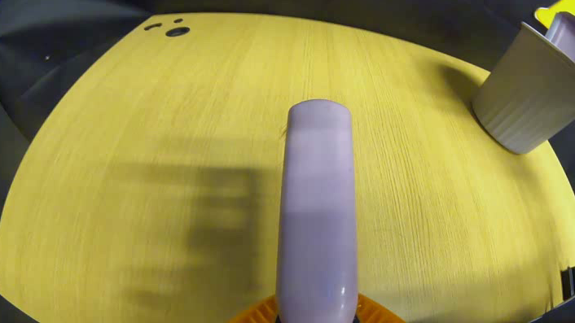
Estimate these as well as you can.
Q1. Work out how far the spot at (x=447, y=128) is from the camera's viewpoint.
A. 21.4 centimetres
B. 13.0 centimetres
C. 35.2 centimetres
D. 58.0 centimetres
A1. C. 35.2 centimetres

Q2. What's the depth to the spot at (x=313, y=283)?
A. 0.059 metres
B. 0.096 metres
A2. B. 0.096 metres

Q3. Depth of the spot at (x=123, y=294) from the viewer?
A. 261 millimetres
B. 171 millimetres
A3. B. 171 millimetres

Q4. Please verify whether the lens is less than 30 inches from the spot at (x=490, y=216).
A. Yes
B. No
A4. A. Yes

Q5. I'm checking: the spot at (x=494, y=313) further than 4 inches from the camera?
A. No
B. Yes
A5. B. Yes

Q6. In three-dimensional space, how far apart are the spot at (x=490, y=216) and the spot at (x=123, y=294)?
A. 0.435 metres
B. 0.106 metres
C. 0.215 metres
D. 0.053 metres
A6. A. 0.435 metres

